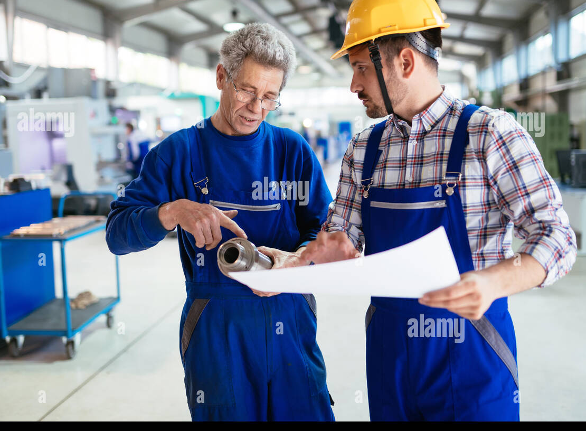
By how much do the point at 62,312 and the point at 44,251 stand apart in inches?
25.4

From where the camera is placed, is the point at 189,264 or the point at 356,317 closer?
the point at 189,264

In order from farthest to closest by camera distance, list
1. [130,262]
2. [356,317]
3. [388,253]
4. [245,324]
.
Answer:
[130,262] > [356,317] > [245,324] > [388,253]

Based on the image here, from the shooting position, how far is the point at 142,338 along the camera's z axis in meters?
4.37

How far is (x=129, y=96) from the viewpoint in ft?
36.4

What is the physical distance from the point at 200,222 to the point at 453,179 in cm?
66

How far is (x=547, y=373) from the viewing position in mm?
3717

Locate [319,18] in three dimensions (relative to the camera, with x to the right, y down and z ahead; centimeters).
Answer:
(114, -848, 2211)

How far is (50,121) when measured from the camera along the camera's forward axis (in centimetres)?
930

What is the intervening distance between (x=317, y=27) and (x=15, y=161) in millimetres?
17738

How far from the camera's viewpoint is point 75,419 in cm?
306

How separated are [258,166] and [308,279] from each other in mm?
687

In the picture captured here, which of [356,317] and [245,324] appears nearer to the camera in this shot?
[245,324]

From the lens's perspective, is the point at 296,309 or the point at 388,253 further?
the point at 296,309

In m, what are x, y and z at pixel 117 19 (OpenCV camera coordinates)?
(-5.53, -6.17, 16.06)

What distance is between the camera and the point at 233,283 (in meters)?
1.60

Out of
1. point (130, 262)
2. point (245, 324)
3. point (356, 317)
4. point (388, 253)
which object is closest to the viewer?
point (388, 253)

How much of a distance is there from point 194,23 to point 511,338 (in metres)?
20.1

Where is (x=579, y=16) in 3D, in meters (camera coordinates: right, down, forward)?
(7.45, -5.19, 13.55)

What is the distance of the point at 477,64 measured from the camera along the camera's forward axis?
1043 inches

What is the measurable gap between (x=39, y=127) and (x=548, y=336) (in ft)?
29.0

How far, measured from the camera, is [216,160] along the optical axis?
1.65m

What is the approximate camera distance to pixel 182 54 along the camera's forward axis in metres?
21.4
